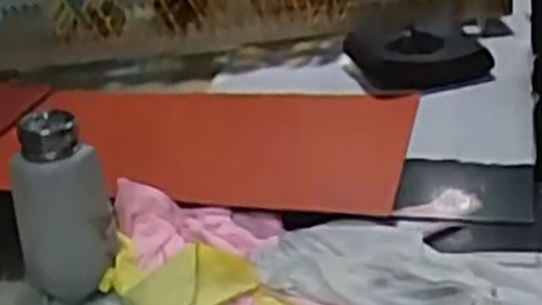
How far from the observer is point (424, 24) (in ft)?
3.04

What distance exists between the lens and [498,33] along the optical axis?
3.025 feet

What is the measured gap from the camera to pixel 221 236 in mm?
615

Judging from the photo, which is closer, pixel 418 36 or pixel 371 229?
pixel 371 229

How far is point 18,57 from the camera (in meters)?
0.99

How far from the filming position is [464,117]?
2.717ft

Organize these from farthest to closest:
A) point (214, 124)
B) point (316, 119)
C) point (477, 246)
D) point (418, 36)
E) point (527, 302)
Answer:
point (418, 36) → point (214, 124) → point (316, 119) → point (477, 246) → point (527, 302)

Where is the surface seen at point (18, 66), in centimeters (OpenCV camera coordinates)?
(-29.3, -10.0, 99.3)

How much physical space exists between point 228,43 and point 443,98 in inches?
11.12

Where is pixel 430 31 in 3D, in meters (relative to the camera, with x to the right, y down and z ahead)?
(0.166, -0.126, 0.918)

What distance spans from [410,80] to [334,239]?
244mm

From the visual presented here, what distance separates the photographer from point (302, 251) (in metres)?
0.60

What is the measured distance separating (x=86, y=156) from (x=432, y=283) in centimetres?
23.9

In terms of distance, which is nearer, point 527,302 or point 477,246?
point 527,302

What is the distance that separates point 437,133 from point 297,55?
20.2 cm

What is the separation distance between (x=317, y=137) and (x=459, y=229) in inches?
5.56

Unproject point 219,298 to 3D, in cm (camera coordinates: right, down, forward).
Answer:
(-3.4, 9.7, 57.5)

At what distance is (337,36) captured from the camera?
94.6cm

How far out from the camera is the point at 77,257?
23.27 inches

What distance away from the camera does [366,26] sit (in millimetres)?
933

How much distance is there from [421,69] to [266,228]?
0.24 meters

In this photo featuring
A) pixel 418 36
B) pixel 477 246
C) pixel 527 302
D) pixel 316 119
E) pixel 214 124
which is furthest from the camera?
pixel 418 36

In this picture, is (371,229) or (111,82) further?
(111,82)
